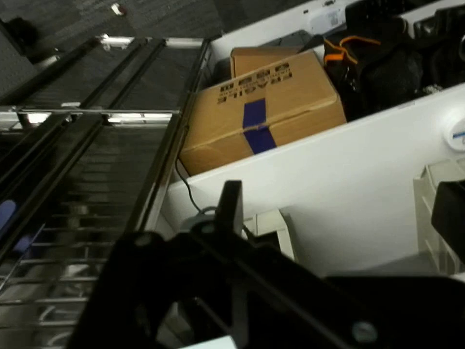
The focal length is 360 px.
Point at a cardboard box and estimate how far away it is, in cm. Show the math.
Location: (274, 105)
Endpoints: (186, 136), (332, 85)
Size in pixels = √((332 - 186)² + (136 - 85)²) = 155 px
Physical size ≈ 31.1 cm
Depth = focal length × physical size / size in pixels = 360 × 31.1 / 155 = 72.2 cm
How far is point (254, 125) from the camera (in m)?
0.67
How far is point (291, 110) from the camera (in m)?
0.67
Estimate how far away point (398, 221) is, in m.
0.66
